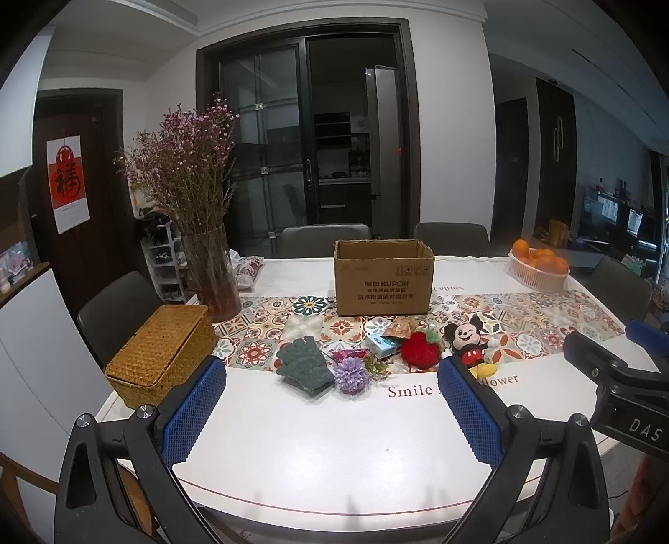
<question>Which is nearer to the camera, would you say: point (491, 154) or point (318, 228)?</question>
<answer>point (318, 228)</answer>
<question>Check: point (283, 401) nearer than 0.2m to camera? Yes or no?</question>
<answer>no</answer>
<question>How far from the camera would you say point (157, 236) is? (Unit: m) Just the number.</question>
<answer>1.660</answer>
